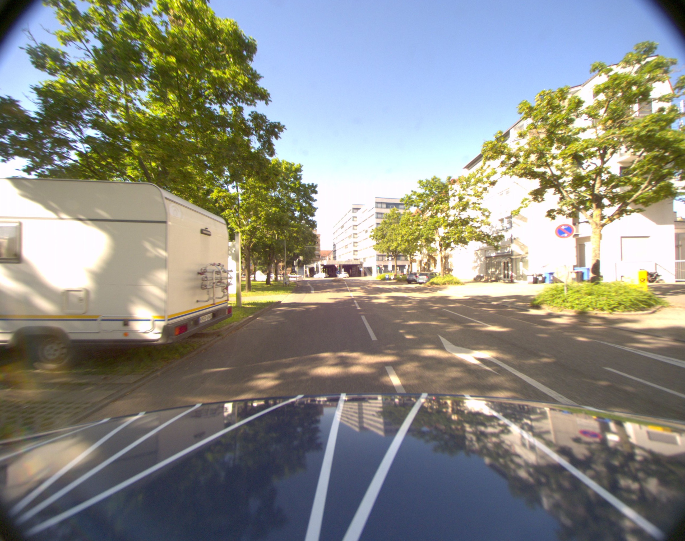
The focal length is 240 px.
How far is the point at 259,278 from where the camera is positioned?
5044 centimetres

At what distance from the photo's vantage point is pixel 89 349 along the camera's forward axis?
357 cm

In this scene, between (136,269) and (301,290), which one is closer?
(136,269)

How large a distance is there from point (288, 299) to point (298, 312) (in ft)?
18.7

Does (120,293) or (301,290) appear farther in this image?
(301,290)

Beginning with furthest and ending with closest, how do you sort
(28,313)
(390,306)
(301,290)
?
(301,290) > (390,306) > (28,313)

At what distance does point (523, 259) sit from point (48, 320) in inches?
1147

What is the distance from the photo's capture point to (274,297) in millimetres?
16670

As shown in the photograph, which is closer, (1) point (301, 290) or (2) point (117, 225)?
(2) point (117, 225)

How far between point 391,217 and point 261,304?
129 ft

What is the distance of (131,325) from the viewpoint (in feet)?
11.8

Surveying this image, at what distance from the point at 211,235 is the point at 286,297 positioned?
1177 centimetres

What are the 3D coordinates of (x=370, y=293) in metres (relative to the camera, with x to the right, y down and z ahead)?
(2.05, 1.51, 18.22)

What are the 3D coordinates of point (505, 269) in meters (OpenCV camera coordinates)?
(17.35, -0.39, 25.80)

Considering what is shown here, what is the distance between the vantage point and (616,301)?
8135mm

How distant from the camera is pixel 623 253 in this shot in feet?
65.6

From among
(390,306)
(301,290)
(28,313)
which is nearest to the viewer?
(28,313)

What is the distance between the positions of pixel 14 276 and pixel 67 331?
3.55ft

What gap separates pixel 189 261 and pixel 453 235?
2081cm

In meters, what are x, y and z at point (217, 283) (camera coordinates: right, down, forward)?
(-2.79, 0.23, 5.30)

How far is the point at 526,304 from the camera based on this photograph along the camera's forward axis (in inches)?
463

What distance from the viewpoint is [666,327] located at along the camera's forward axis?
688 cm

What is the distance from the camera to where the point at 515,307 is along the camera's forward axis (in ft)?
36.6
